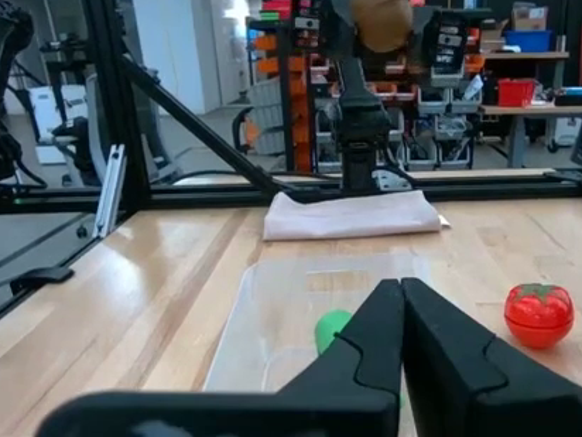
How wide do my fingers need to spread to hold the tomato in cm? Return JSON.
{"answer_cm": 5.2}
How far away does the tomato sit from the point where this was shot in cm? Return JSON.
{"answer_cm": 35.9}
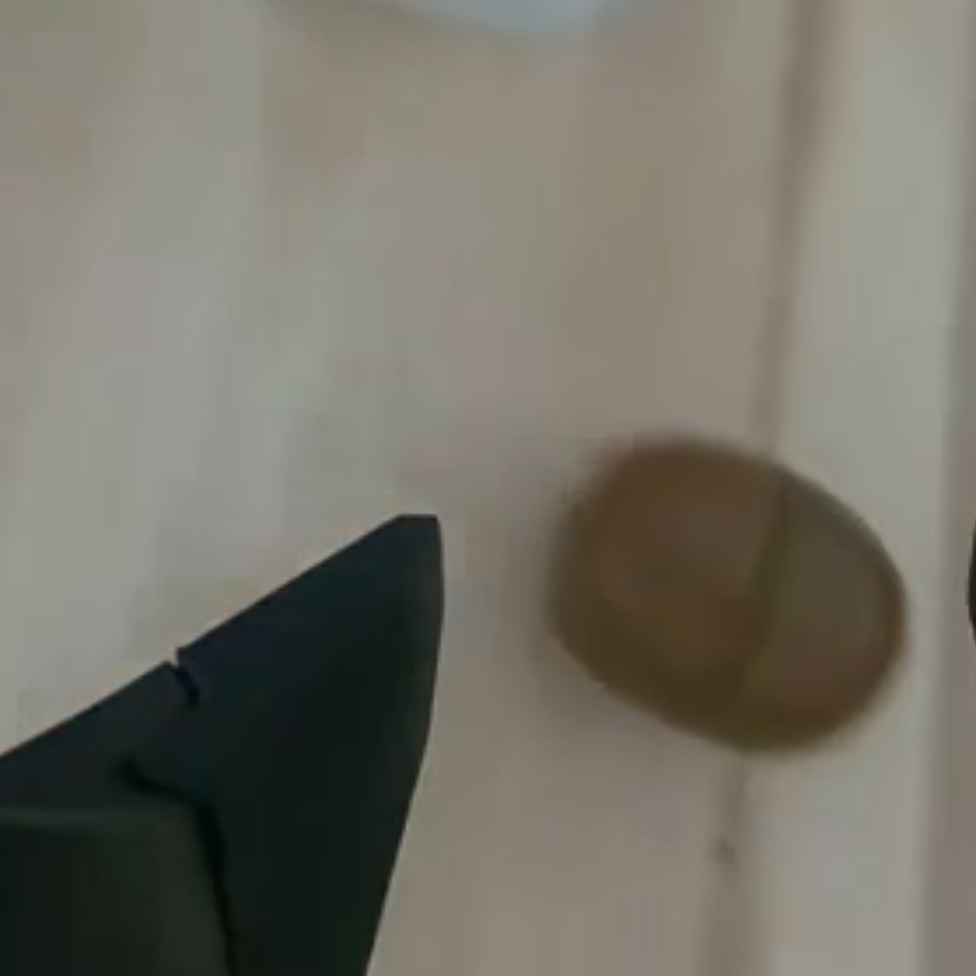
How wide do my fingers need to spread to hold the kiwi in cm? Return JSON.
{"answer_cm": 6.8}
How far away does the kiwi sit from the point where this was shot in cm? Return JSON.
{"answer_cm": 19.1}
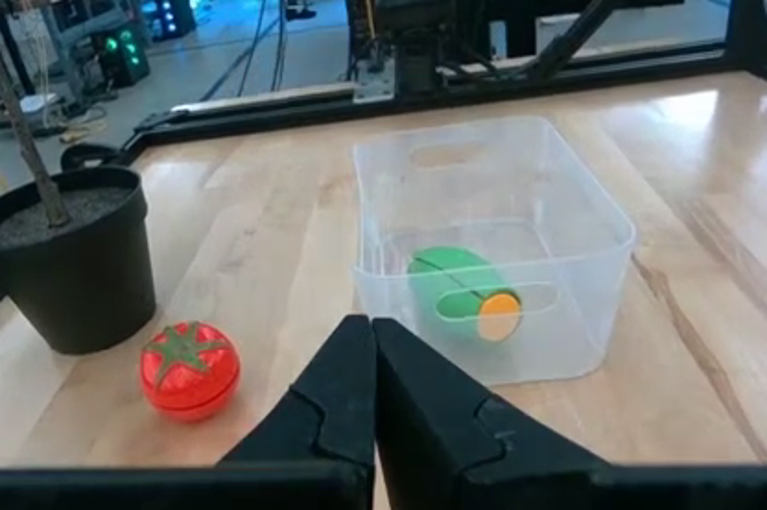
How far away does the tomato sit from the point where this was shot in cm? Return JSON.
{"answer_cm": 31.9}
